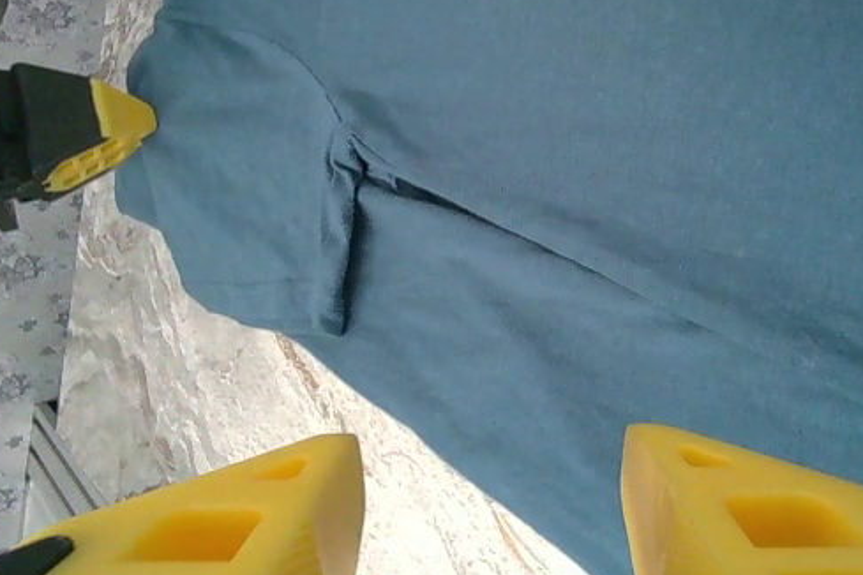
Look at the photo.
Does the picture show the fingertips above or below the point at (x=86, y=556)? above
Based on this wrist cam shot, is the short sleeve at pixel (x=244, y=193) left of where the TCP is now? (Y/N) Y
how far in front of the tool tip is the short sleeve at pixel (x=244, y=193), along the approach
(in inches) 10.2 in
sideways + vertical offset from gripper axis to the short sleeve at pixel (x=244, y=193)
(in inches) left by 4.9 in, down by 3.0 in
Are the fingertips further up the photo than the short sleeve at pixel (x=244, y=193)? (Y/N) N
